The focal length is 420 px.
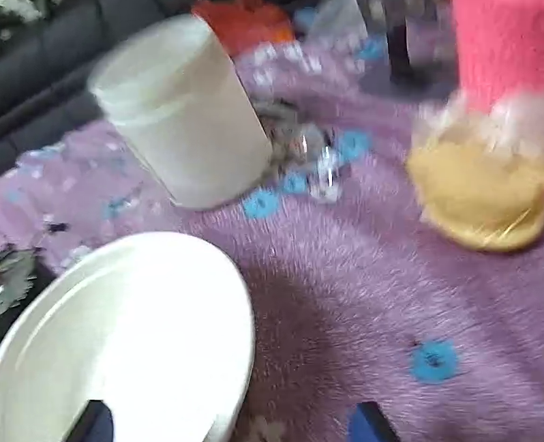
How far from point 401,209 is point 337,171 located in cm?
5.1

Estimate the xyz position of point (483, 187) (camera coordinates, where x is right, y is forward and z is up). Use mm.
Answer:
(106, 190, 20)

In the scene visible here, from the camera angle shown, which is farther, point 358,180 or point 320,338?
point 358,180

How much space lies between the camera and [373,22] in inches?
10.80

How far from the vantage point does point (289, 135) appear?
0.978ft

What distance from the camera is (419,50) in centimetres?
33.4

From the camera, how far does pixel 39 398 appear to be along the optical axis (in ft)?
0.585

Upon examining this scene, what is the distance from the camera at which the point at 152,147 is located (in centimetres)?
23.3

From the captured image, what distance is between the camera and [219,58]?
22.5 centimetres

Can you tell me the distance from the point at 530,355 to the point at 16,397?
25.2 centimetres

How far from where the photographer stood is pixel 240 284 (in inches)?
6.53

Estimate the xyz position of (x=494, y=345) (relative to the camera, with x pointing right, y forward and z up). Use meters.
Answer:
(0.103, 0.165, -0.052)

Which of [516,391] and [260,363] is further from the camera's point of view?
[260,363]

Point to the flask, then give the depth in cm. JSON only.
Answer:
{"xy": [512, 29], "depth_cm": 17.1}

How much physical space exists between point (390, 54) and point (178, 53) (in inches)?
6.73

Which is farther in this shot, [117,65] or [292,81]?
[292,81]

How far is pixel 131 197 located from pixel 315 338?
0.641ft

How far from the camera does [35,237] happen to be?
0.335m
